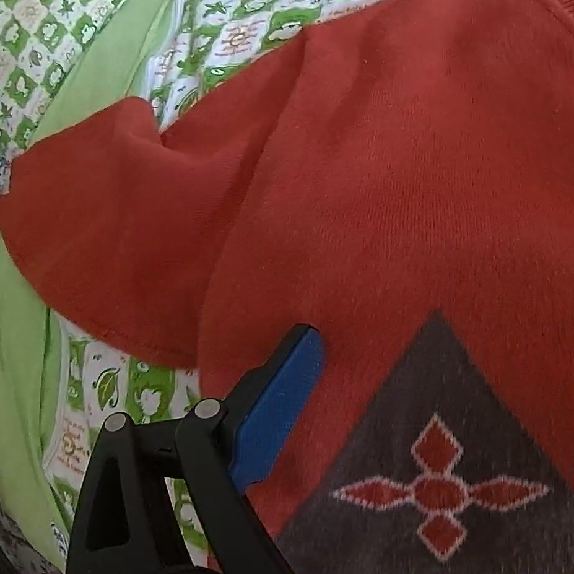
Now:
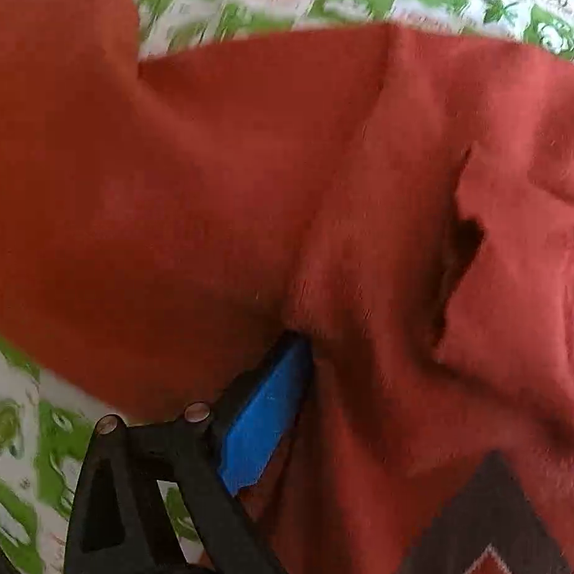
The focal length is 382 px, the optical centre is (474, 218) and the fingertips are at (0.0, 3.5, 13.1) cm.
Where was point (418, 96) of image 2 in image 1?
[333, 67]
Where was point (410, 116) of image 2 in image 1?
[326, 80]
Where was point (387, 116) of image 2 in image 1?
[308, 87]
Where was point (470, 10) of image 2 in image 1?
out of view
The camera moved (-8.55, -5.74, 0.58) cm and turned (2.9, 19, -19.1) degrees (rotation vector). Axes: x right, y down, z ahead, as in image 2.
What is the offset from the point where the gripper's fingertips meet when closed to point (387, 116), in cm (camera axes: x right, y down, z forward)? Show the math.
Same point in image 1: (308, 87)
Lens distortion: too large to triangulate
Depth: about 14.8 cm
Right of the camera: about -3.5 cm
Down from the camera: about -4.1 cm
Offset = (right, down, depth) - fingertips = (-3.5, -4.1, 14.8) - (0.0, 3.5, 13.1) = (-3.5, -7.6, 1.7) cm
Between the fingers? no
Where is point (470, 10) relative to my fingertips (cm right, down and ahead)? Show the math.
Same point in image 1: out of view, so can't triangulate
Depth: about 21.8 cm
Right of the camera: about -0.3 cm
Down from the camera: about -13.3 cm
Offset = (right, down, depth) - fingertips = (-0.3, -13.3, 21.8) - (0.0, 3.5, 13.1) = (-0.3, -16.8, 8.7) cm
Between the fingers? no
